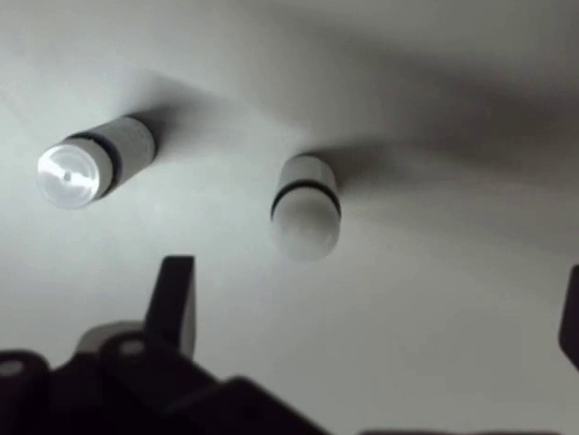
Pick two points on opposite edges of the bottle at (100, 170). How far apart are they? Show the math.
Physical span ≈ 2.2 cm
Edge pixels: (81, 132), (111, 192)
Span in the image = √((111 − 81)² + (192 − 132)²) = 67 px
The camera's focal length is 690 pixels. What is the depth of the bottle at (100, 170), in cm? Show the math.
Distance = focal length × physical span / span in the image = 690 × 2.2 / 67 = 22.7 cm
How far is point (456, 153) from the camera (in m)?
0.284
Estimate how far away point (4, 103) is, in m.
0.295
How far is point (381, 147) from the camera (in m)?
0.286
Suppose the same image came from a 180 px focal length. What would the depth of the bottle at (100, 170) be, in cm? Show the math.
Distance = focal length × physical span / span in the image = 180 × 2.2 / 67 = 5.9 cm
